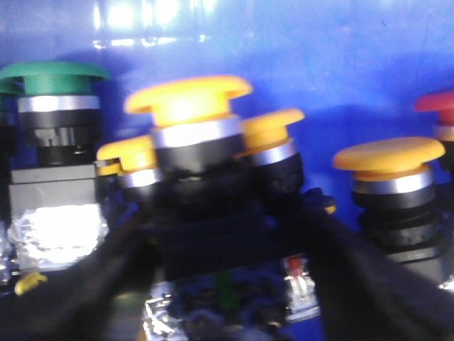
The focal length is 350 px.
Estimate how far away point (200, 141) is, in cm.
9.6
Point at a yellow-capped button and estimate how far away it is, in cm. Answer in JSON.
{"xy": [194, 99], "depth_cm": 9.6}
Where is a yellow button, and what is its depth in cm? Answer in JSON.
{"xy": [135, 152], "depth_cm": 12.4}
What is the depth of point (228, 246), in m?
0.10
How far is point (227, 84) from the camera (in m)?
0.10
